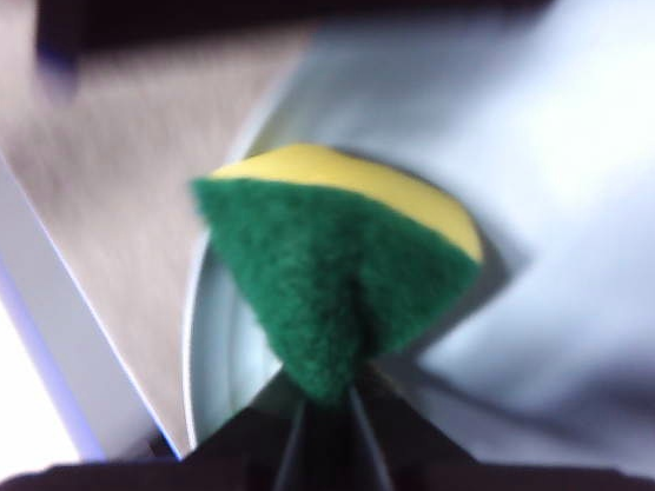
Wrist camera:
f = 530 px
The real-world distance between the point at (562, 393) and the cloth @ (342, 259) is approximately 8 cm.
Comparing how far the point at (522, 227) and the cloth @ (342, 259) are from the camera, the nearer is the cloth @ (342, 259).
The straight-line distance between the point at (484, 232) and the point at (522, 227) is 1 cm.
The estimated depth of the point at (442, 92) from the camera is 15 cm.
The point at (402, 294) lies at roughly 13 cm from the camera.
